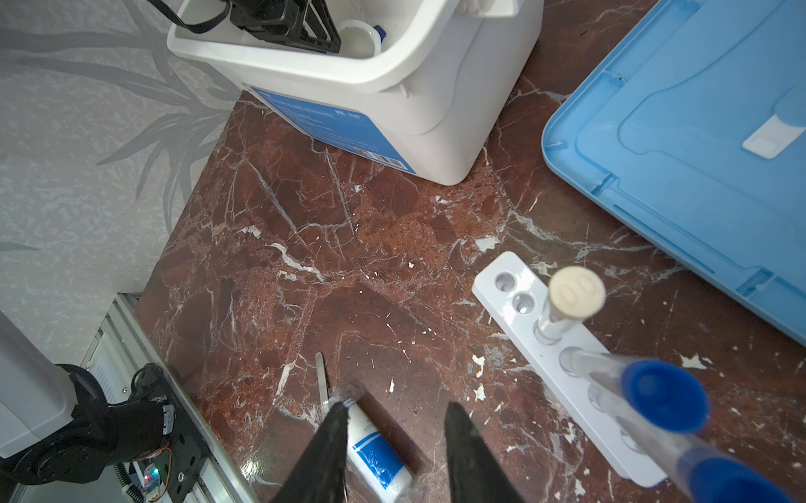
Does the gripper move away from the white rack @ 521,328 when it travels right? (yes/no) no
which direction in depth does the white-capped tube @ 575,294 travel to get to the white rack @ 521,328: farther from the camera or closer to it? farther
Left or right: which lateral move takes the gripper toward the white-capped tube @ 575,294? right
